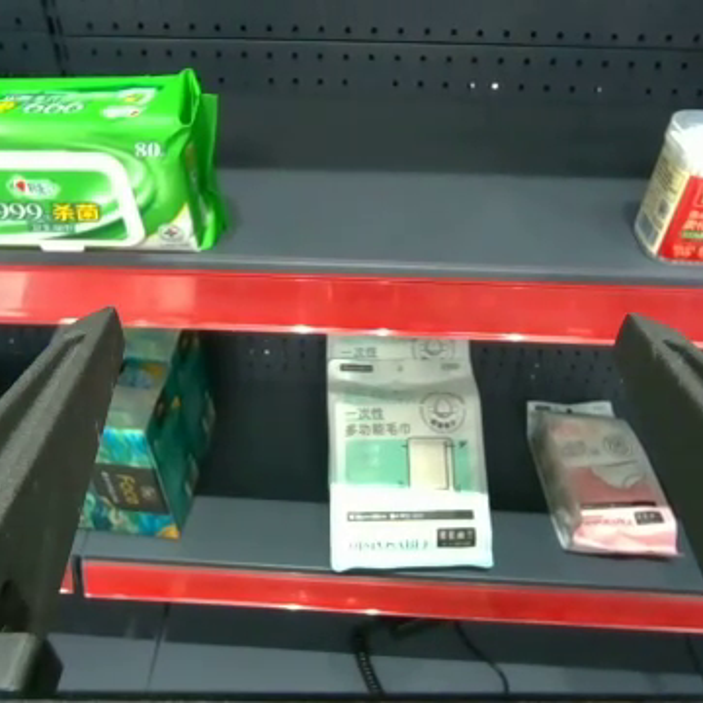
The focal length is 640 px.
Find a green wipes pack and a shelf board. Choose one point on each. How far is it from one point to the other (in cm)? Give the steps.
Green wipes pack: at (59, 165), depth ≈ 37.0 cm
Shelf board: at (250, 555), depth ≈ 71.0 cm
Difference across the image ≈ 33.7 cm
Depth difference = 71.0 - 37.0 = 34.0 cm
Straight-line distance = sqrt(difference across the image^2 + depth difference^2) = sqrt(33.7^2 + 34.0^2) = 47.9 cm
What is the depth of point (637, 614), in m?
0.690
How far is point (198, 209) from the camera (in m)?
0.415
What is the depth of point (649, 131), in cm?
58.2
